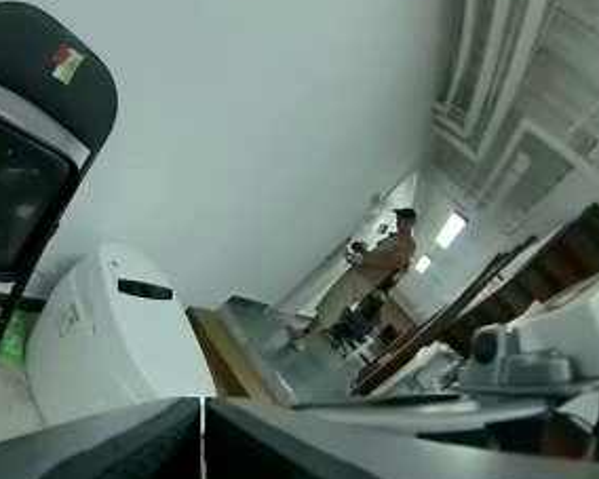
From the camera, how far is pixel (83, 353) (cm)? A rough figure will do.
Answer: 73 cm
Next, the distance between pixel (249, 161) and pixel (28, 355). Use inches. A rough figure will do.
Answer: 47 in
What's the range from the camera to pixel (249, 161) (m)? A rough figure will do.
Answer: 1.36 m
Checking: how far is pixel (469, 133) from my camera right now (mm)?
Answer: 2384 mm
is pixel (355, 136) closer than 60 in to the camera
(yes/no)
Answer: no
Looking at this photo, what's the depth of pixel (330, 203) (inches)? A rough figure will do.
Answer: 89 in
